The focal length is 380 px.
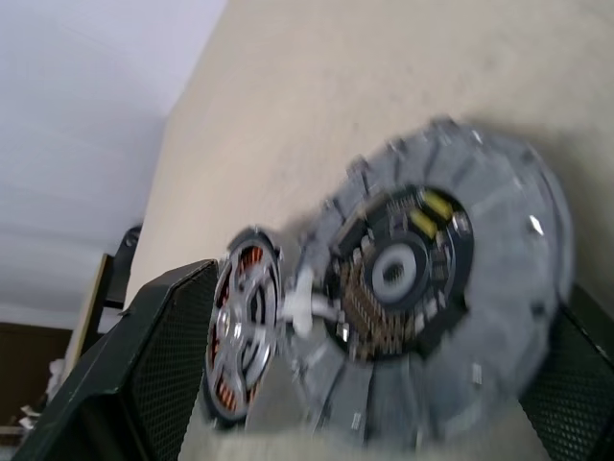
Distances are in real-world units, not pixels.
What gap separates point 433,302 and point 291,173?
155 millimetres

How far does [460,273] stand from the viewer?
89 mm

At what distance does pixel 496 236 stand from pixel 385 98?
0.109 m

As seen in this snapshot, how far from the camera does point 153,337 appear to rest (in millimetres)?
64

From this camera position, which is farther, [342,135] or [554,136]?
[342,135]

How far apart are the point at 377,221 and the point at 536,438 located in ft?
0.223

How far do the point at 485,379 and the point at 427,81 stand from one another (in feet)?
0.391

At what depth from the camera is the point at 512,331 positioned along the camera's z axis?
0.074 meters

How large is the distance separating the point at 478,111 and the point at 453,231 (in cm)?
5.4

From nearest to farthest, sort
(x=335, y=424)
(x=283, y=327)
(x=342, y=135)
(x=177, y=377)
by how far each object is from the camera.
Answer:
(x=177, y=377)
(x=335, y=424)
(x=283, y=327)
(x=342, y=135)

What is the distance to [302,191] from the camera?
217mm

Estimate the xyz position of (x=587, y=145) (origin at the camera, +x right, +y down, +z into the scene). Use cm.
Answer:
(7.0, -2.1, 9.2)

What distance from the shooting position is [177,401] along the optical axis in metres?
0.073

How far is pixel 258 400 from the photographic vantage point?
151 millimetres

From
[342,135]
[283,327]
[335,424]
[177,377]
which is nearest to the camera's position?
[177,377]

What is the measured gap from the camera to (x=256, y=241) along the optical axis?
0.181 meters

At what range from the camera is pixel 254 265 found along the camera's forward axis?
0.586 feet

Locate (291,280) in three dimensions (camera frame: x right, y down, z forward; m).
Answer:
(-0.004, 0.019, 0.146)

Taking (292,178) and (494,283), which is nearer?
(494,283)

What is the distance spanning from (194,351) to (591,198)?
3.86 inches

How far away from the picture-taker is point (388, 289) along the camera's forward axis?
111mm

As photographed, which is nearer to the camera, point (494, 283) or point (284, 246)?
point (494, 283)

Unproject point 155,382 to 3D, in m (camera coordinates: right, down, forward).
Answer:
(-0.025, 0.026, 0.064)
